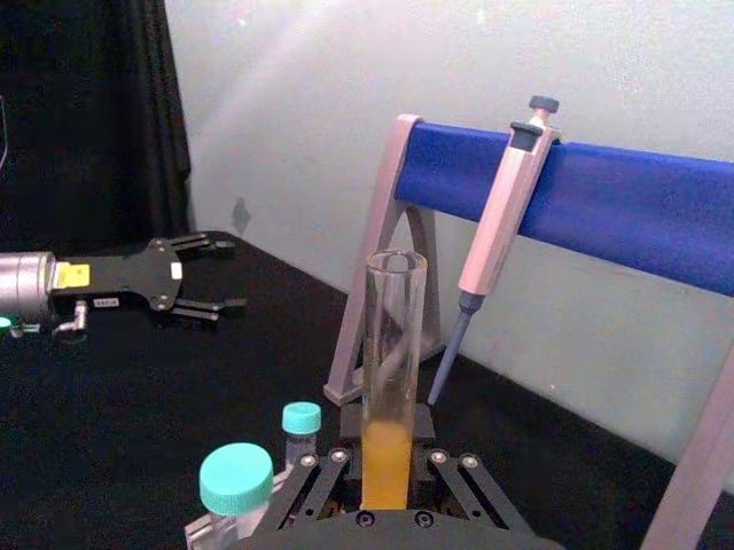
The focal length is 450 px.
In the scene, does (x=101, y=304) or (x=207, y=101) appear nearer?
(x=101, y=304)

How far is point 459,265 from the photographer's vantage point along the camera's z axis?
51.6cm

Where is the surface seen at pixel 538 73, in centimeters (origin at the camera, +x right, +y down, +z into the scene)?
(15.6, -18.1, 40.2)

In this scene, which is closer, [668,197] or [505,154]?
[668,197]

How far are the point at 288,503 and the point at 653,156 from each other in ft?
0.89

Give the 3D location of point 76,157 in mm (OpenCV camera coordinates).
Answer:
(-551, -226, 856)

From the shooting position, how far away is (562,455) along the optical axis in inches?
15.62

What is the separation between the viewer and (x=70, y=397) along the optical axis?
428 millimetres

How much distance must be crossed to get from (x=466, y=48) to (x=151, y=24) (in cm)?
69.2

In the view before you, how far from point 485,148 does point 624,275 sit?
0.17 m

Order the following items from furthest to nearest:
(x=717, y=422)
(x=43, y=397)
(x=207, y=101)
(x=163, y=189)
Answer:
(x=163, y=189) > (x=207, y=101) > (x=43, y=397) > (x=717, y=422)

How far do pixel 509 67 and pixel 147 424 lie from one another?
18.36 inches

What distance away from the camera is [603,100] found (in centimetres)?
36.9

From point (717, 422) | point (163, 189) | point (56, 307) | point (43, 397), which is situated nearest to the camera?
point (717, 422)

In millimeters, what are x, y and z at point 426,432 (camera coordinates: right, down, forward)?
(20, 50, 143)

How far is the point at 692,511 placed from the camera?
246 millimetres

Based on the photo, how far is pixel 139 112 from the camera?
88.5 centimetres

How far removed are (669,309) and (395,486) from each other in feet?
1.11

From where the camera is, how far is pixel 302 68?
62.9 centimetres

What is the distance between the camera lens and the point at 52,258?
14.20 inches

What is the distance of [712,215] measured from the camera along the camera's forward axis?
239mm

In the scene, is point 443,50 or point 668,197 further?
point 443,50

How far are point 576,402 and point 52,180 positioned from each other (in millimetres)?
939
